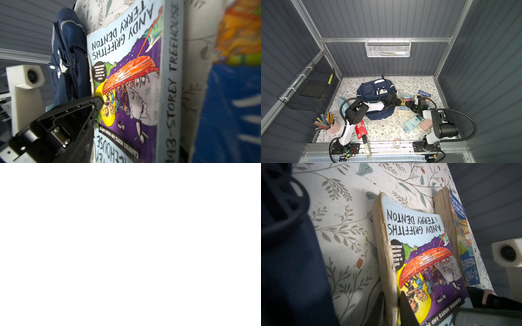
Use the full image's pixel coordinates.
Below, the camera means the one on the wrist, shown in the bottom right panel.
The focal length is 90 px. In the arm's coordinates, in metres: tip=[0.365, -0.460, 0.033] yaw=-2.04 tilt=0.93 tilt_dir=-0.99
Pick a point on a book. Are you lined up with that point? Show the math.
Book: at (423, 261)
Going straight down, the gripper lands at: (390, 296)
Error right in the image ≈ 0.046 m
Error up in the image ≈ 0.035 m
Image right, in the arm's axes = (cos(yaw), sin(yaw)) = (cos(-2.04), sin(-2.04)) = (-0.452, -0.892)
Image up, in the arm's axes = (-sin(yaw), cos(yaw)) = (0.892, -0.452)
Move = error right * image right + error up * image up = 0.046 * (-0.452, -0.892) + 0.035 * (0.892, -0.452) = (0.010, -0.057) m
Target = tip + move = (0.365, -0.460) + (0.010, -0.057) = (0.375, -0.517) m
Distance to move = sqrt(0.010^2 + (-0.057)^2) = 0.058 m
Lined up (within 0.02 m)? 0.058 >= 0.02, so no
